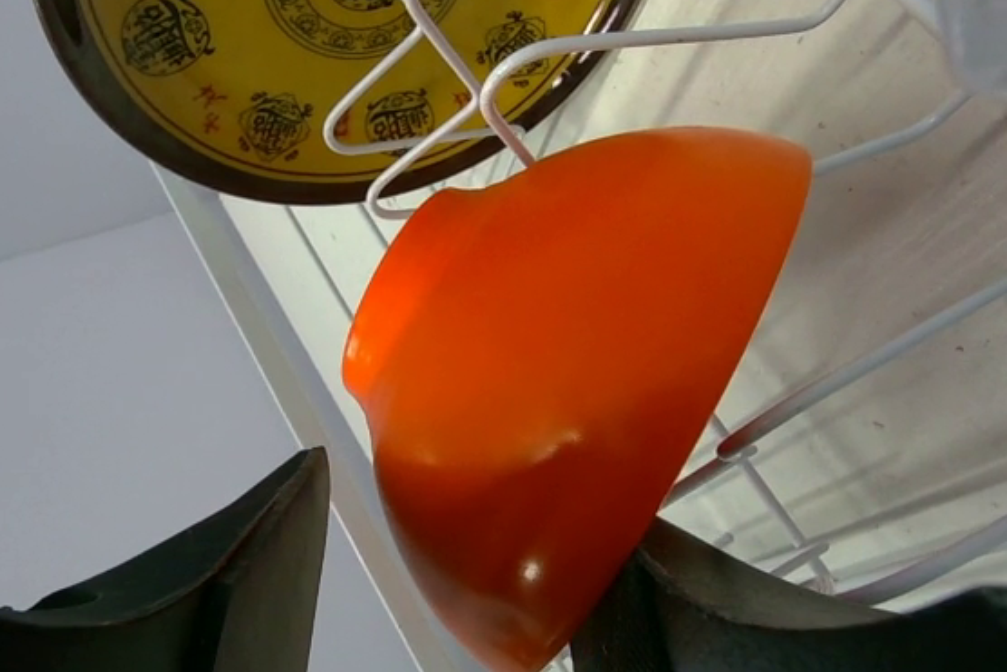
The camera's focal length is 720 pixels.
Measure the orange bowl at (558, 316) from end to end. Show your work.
True span ≈ 8.0 cm
Edges: (415, 578), (660, 129)
Apparent span = √((660 − 415)² + (578 − 129)²) = 511 px
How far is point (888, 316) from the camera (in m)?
0.169
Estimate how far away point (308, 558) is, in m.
0.125
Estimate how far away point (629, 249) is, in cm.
9.7
